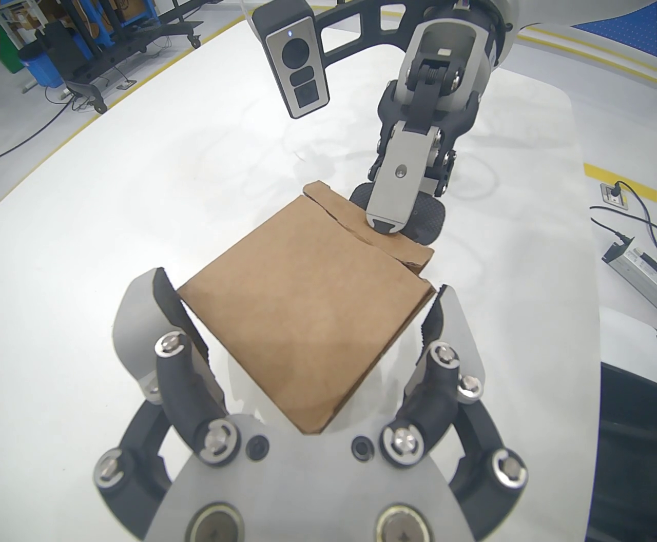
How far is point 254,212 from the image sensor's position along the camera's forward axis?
9.20 inches

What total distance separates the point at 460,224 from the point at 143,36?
9.022 ft

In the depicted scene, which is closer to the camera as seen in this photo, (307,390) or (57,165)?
(307,390)

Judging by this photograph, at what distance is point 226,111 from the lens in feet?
1.022

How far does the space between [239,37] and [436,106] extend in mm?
493

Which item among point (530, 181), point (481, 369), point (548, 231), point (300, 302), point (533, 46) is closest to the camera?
point (481, 369)

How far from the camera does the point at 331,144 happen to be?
0.278 meters

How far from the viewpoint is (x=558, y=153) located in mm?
274

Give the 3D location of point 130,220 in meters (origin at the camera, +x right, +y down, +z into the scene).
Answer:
(-0.178, -0.053, 0.232)

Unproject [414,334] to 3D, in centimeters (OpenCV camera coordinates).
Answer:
(7.4, 4.4, 18.0)

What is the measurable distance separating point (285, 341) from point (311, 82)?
0.588ft

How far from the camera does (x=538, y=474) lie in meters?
0.138

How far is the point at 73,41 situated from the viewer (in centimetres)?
134.8

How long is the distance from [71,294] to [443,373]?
0.902ft

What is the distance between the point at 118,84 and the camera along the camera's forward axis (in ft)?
5.516

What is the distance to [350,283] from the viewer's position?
4.51 inches

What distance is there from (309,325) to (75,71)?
2.483 metres

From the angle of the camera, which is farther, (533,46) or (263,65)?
(533,46)

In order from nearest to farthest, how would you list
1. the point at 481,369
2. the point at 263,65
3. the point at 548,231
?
1. the point at 481,369
2. the point at 548,231
3. the point at 263,65

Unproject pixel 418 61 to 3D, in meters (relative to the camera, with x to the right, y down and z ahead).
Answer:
(0.052, -0.108, 0.117)

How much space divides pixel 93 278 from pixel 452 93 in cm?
28.9

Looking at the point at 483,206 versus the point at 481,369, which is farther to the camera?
the point at 483,206

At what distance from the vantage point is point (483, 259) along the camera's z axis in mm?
209
